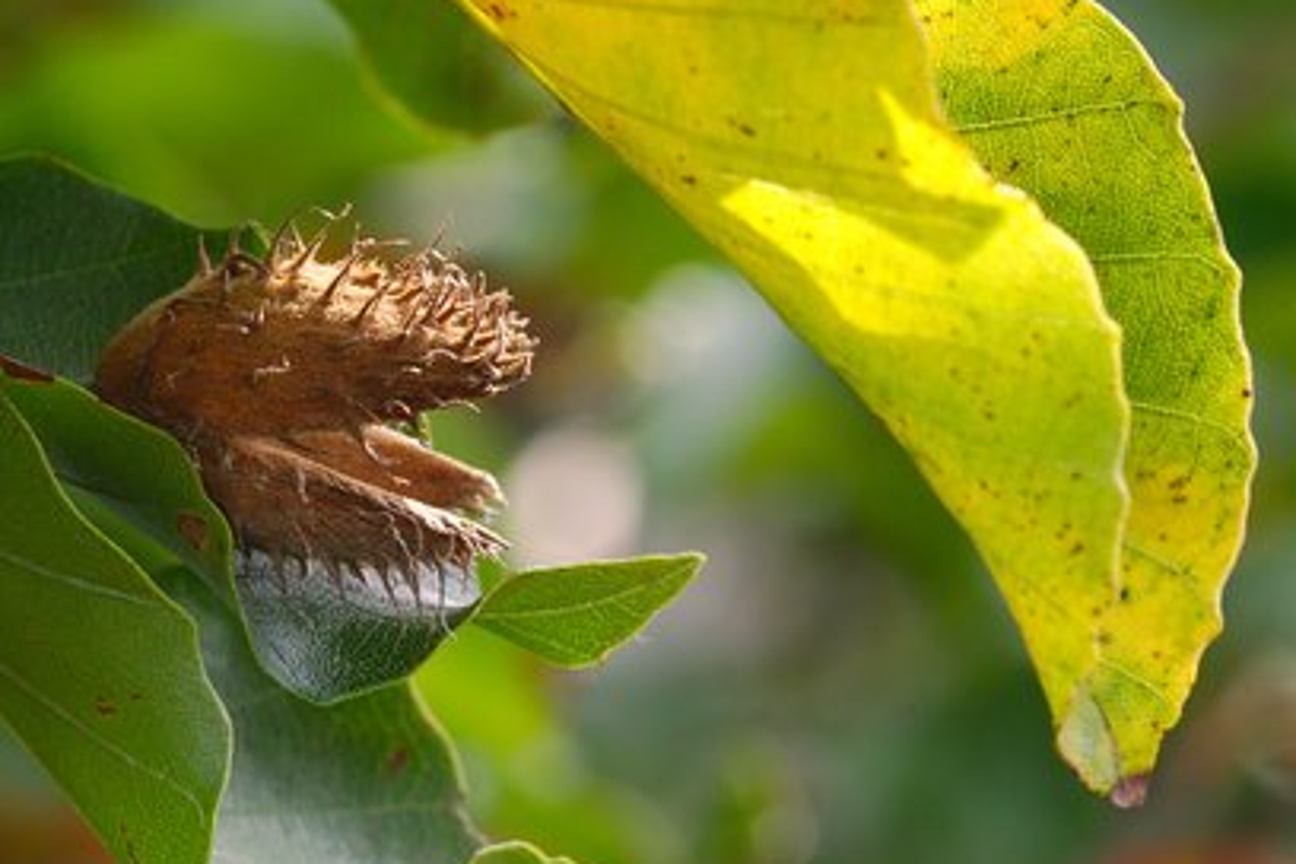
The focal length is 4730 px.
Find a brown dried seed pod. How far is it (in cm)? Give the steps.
Pixel: (328, 398)
Edges: (119, 335), (497, 484)
Size in pixels = √((497 − 119)² + (484 − 335)²) = 406 px
True size ≈ 2.0 cm
Depth = focal length × true size / size in pixels = 4730 × 2.0 / 406 = 23.3 cm
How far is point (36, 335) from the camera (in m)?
0.250
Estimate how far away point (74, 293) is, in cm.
25.0
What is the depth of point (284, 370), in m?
0.232
